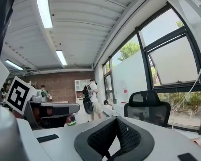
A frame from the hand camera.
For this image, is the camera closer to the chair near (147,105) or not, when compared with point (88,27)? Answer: yes
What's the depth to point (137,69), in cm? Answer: 138.1 cm
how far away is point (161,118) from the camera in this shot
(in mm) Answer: 387 mm
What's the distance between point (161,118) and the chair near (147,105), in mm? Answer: 186 mm
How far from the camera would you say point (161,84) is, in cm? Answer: 97.4 cm
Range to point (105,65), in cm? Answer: 347.7 cm
